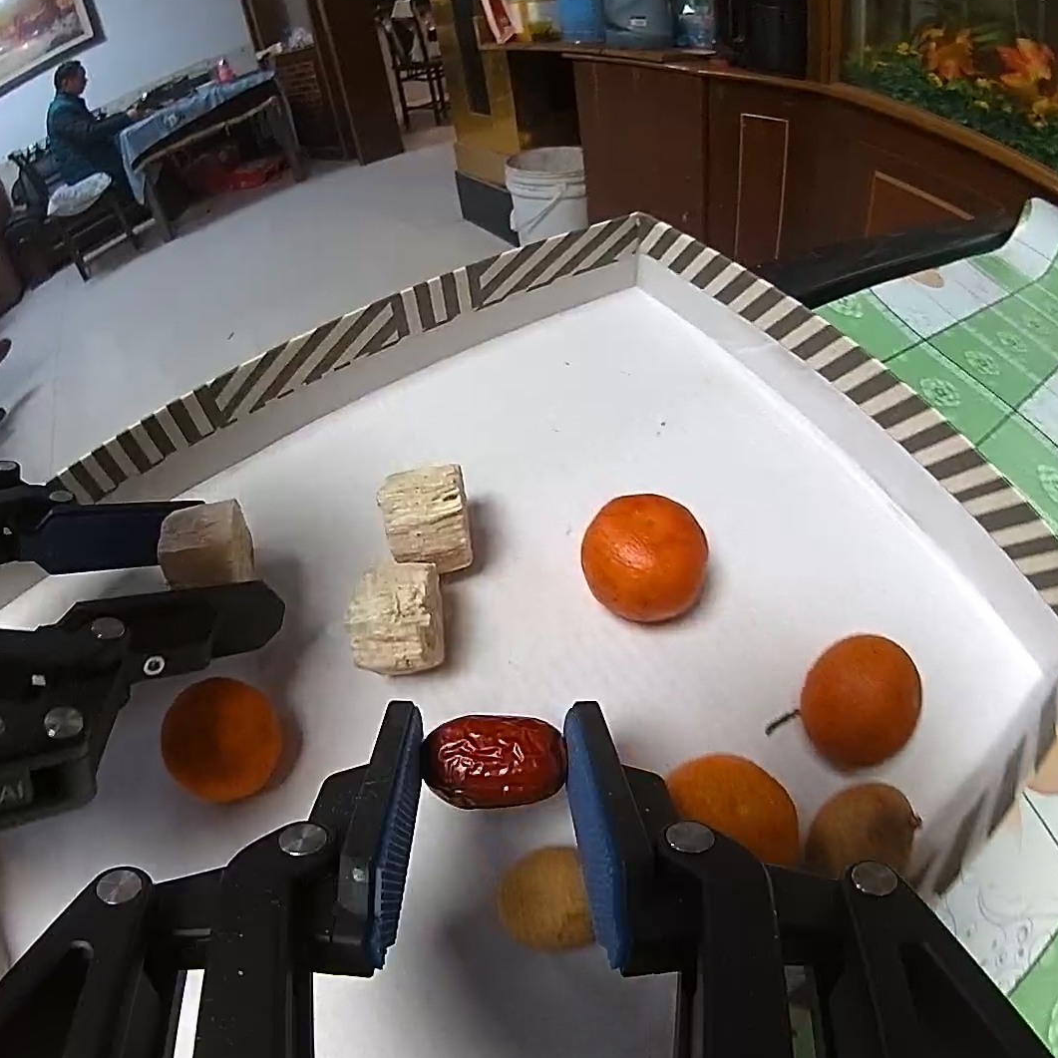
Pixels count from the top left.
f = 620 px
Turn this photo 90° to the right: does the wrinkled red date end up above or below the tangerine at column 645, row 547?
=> above
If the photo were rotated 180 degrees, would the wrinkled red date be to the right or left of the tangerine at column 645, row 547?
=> right
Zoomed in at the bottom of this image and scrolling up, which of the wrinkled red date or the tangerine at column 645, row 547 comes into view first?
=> the wrinkled red date
